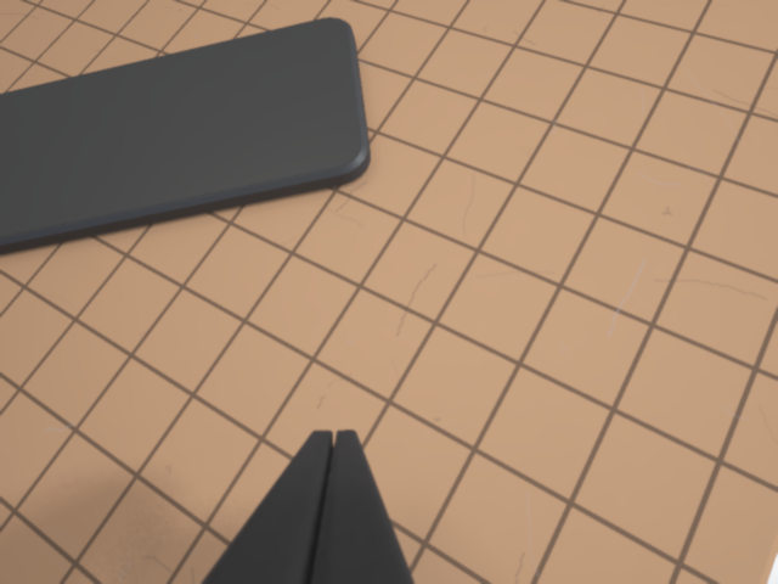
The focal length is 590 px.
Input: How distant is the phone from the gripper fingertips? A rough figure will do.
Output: About 13 centimeters
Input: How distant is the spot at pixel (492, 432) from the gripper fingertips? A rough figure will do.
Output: About 5 centimeters
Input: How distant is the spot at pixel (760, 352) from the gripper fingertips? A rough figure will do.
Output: About 11 centimeters
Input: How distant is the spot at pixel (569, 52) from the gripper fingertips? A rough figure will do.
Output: About 15 centimeters
